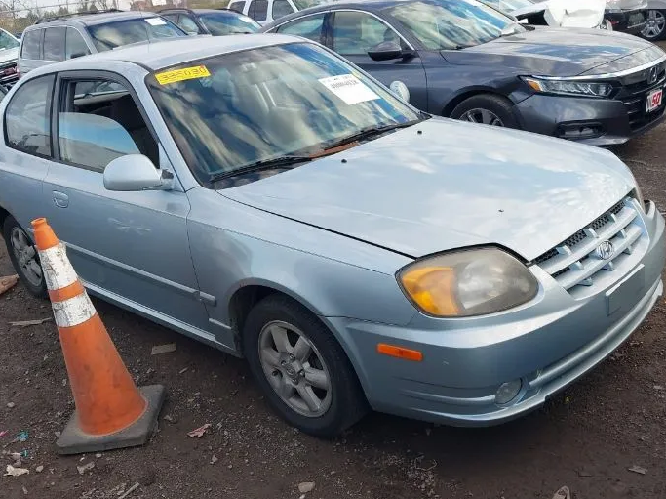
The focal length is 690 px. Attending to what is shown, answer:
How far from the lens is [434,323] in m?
2.49

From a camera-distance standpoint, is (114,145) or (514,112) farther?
(514,112)

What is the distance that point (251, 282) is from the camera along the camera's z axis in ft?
9.77

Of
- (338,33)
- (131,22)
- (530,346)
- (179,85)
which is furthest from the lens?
(131,22)

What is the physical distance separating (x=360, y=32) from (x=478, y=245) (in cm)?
498

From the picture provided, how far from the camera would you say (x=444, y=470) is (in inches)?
113

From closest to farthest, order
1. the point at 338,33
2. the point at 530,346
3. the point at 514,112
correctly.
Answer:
the point at 530,346
the point at 514,112
the point at 338,33

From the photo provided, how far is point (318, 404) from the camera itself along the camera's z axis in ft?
9.96

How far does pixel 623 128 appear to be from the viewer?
5907 millimetres

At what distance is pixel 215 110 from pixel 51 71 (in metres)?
1.44

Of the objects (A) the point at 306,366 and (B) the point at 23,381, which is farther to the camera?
(B) the point at 23,381

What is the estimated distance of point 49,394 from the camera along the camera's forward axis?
389 centimetres

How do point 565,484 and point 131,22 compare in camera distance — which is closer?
point 565,484

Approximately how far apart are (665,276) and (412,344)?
2.42 meters

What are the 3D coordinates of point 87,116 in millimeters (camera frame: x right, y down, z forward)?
(-1427, -769, 3991)

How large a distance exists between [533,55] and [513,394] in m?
4.28

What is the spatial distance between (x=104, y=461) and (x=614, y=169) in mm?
2793

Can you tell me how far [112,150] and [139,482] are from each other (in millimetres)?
1755

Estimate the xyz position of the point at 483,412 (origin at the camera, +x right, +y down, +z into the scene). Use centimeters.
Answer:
(56, 61, 258)

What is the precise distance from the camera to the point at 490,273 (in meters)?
2.55

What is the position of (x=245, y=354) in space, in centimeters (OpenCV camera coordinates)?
(-42, 51, 329)

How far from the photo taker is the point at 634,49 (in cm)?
636

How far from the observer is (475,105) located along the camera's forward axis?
20.5 feet
